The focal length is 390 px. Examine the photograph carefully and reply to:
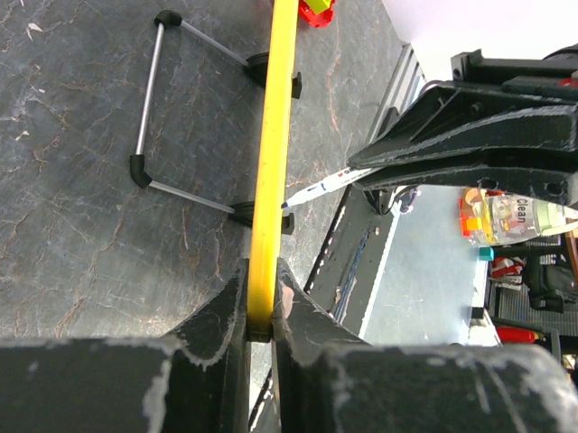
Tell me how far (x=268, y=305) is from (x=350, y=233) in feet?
1.40

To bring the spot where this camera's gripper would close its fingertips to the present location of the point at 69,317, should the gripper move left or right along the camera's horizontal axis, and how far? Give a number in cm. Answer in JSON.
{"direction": "left", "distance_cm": 12.9}

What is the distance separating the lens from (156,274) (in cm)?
29.1

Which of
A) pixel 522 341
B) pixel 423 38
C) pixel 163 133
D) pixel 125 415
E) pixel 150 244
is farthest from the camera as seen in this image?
pixel 522 341

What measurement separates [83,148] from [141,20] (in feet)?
0.40

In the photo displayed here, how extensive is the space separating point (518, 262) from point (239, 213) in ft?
15.54

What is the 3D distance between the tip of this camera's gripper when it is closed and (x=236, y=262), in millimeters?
213

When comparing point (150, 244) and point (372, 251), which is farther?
point (372, 251)

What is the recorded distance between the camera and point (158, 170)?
0.30 meters

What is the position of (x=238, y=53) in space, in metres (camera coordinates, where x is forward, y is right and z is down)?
(0.391, -0.051, -0.164)

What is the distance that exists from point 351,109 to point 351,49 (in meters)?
0.10

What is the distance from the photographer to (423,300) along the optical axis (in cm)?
67.7

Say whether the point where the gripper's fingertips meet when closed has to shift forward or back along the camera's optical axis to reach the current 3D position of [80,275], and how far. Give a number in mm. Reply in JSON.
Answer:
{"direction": "forward", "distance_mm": 99}

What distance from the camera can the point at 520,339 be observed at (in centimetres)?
416.2

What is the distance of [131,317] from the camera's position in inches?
10.70

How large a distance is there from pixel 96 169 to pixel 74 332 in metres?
0.11

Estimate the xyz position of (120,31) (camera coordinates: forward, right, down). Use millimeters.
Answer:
(290, -129, -142)

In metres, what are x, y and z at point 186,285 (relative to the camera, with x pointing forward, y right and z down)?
(0.311, -0.083, 0.056)

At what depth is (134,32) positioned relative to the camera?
300 mm

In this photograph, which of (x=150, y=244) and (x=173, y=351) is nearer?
(x=173, y=351)

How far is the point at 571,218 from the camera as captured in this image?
889mm

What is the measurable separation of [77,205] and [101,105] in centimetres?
7.5

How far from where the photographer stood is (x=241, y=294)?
10.5cm

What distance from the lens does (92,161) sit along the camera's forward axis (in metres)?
0.26

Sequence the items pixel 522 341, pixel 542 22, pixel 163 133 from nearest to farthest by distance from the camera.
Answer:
pixel 163 133 → pixel 542 22 → pixel 522 341

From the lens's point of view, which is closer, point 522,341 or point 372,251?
point 372,251

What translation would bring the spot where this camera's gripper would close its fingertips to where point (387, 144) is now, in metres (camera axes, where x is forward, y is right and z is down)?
(0.112, 0.076, -0.066)
